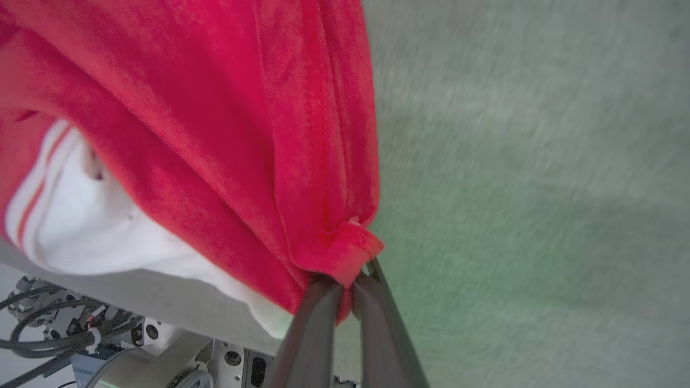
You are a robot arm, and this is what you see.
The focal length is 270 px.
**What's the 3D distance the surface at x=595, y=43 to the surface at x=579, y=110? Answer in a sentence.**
In the real scene, the surface at x=595, y=43 and the surface at x=579, y=110 are separated by 2 centimeters, point to point.

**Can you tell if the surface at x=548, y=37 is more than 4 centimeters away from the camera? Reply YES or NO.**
YES

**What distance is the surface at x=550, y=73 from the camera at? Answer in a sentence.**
Along the camera's viewing axis, the surface at x=550, y=73 is 8 centimeters out.

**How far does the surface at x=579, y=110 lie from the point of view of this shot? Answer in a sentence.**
From the viewpoint of this photo, the surface at x=579, y=110 is 8 centimeters away.

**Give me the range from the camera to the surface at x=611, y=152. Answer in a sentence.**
Seen from the camera, the surface at x=611, y=152 lies at a depth of 9 centimeters.

